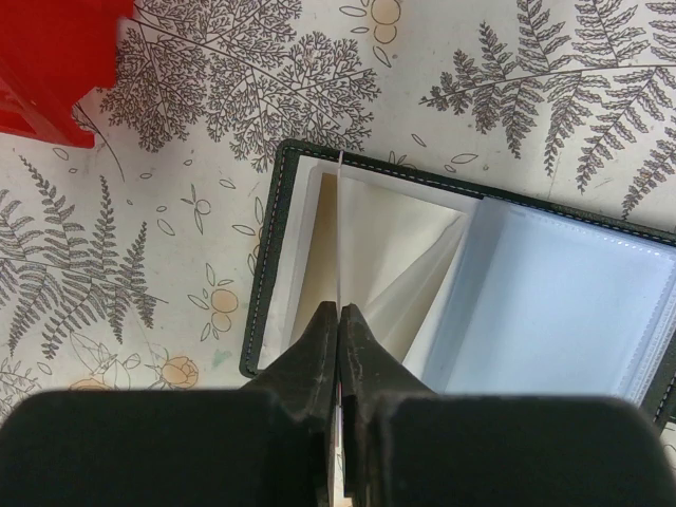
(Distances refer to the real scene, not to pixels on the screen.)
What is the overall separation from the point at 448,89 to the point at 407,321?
0.088m

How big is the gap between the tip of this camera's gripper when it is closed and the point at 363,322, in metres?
0.027

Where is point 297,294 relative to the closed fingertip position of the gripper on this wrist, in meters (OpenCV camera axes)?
(-0.018, -0.003, 0.041)

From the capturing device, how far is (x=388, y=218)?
0.574 ft

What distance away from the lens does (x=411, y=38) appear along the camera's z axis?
165 millimetres

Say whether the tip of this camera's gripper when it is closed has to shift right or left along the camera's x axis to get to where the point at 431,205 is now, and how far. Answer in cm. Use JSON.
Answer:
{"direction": "right", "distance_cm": 3.4}

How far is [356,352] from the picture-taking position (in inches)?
3.91

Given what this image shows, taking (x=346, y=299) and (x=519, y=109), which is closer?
(x=519, y=109)

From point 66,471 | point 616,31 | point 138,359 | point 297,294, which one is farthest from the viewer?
point 138,359

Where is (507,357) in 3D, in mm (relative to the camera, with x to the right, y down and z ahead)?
(62, 38, 166)

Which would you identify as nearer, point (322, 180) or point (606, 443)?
point (606, 443)

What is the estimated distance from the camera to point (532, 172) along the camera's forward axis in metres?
0.164

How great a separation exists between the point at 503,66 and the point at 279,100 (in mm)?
83

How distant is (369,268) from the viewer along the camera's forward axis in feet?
0.591

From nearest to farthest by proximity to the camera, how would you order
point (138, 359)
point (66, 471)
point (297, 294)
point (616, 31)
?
1. point (66, 471)
2. point (616, 31)
3. point (297, 294)
4. point (138, 359)

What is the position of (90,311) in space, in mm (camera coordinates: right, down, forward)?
(-118, 28, 218)

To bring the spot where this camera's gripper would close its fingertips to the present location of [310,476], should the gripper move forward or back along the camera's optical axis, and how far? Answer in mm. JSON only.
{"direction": "back", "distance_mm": 94}

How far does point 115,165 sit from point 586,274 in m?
0.194

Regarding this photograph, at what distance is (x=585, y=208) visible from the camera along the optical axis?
0.162 meters

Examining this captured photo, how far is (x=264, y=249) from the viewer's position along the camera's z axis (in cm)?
18.8

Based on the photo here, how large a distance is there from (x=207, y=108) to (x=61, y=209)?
88 mm

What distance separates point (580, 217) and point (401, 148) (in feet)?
0.223

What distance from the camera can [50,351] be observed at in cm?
22.8

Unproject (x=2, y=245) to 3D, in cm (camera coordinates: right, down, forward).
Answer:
(-16.4, -0.4, 22.2)

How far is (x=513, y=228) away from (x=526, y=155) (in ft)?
0.091

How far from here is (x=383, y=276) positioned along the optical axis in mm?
179

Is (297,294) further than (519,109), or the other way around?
(297,294)
